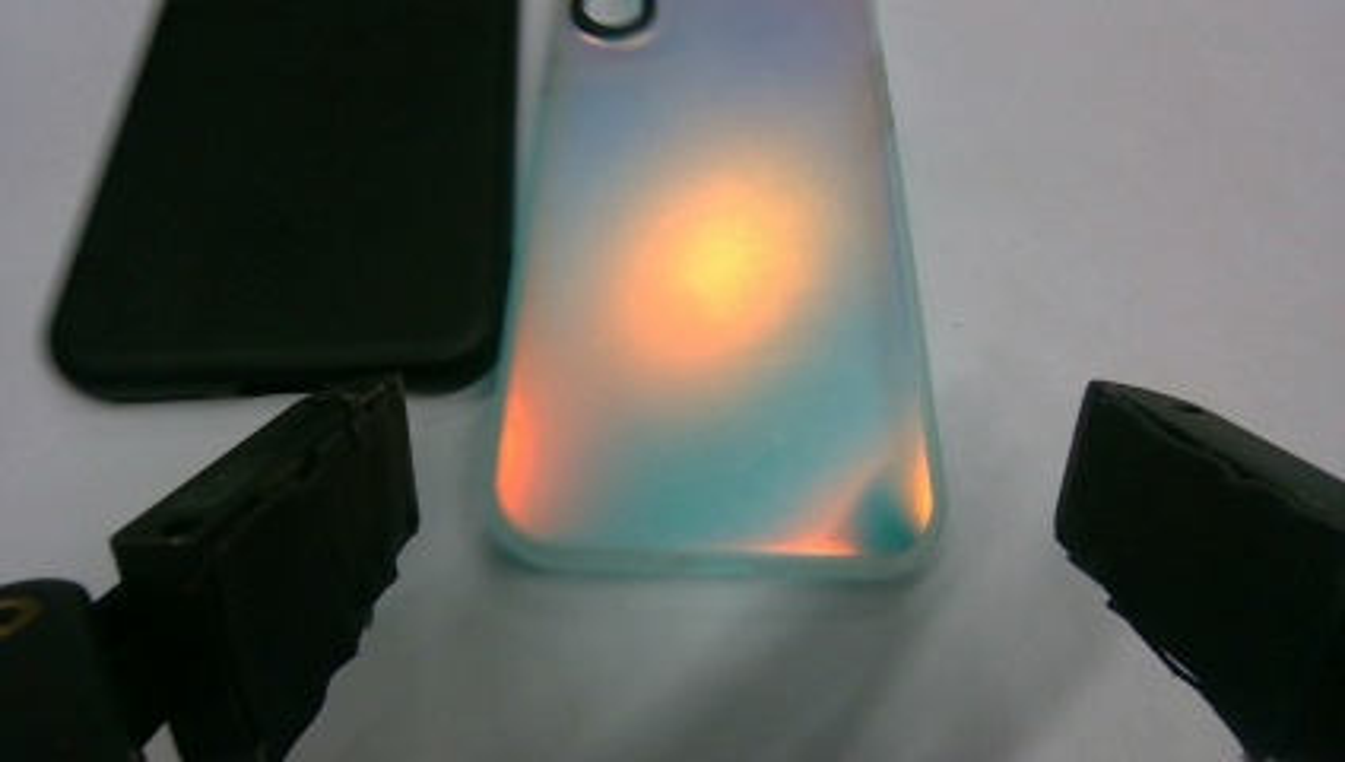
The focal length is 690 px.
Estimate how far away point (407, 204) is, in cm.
12.9
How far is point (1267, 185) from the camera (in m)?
0.157
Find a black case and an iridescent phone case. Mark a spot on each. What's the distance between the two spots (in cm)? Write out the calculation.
Black case: pixel (293, 265), depth ≈ 12.2 cm
Iridescent phone case: pixel (715, 449), depth ≈ 12.3 cm
Offset in the image plane ≈ 8.2 cm
Depth offset = 12.3 - 12.2 = 0.1 cm
Straight-line distance = sqrt(offset in the image plane^2 + depth offset^2) = sqrt(8.2^2 + 0.1^2) = 8.2 cm
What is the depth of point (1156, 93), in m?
0.168
